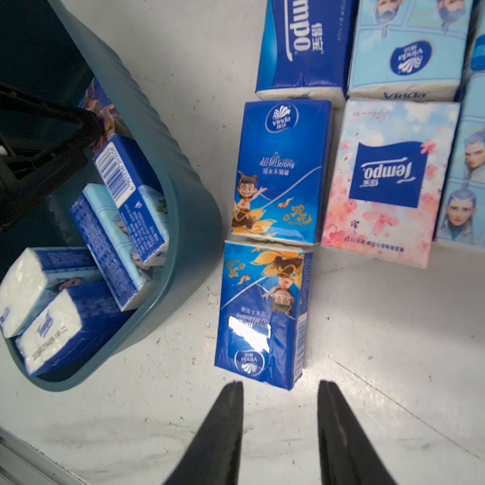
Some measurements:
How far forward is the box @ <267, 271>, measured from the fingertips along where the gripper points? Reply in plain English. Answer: 6.7cm forward.
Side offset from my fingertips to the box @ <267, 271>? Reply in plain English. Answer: It's 0.8cm left.
